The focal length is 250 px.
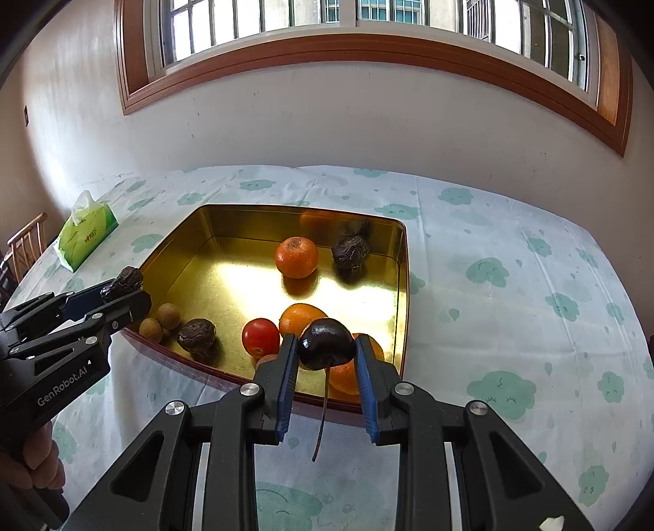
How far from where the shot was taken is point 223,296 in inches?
9.23

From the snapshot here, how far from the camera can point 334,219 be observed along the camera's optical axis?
249mm

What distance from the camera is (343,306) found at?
22.3 cm

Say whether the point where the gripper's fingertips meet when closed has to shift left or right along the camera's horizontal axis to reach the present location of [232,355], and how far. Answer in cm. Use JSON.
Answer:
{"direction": "left", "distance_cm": 7.8}

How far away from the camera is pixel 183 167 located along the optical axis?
2.167ft

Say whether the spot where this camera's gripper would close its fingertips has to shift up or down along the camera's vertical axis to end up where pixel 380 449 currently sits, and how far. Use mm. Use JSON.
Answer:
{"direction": "down", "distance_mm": 78}

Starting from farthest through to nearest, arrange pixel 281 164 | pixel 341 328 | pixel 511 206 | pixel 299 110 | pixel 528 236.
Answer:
1. pixel 281 164
2. pixel 299 110
3. pixel 511 206
4. pixel 528 236
5. pixel 341 328

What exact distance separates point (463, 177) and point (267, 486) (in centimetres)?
62.8

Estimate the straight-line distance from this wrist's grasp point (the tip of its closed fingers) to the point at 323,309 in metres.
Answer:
0.093

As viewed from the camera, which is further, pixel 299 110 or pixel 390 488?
pixel 299 110

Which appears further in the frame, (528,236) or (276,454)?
(528,236)

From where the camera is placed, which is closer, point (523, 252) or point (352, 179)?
point (523, 252)

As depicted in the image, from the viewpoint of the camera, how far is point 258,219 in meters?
0.270

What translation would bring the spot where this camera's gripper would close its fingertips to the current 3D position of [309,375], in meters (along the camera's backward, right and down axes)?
(-0.048, -0.014, 0.037)

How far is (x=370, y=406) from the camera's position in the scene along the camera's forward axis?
0.236 ft

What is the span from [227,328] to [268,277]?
6.8cm

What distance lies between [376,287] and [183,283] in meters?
0.205

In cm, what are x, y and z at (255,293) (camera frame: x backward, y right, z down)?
(-23.6, -6.8, 1.5)

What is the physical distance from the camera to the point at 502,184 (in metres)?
0.458

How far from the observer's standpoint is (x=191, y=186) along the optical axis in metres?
0.435

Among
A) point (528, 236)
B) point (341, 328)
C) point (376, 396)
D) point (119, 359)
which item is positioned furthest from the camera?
point (528, 236)

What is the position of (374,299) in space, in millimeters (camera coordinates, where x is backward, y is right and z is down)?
(-228, 44, 20)

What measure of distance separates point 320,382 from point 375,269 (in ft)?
0.425

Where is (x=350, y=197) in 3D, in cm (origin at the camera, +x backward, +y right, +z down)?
(-36.5, 3.6, -12.0)

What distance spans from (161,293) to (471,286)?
33.0cm

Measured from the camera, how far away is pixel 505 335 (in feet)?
0.621

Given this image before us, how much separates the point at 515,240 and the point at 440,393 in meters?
0.272
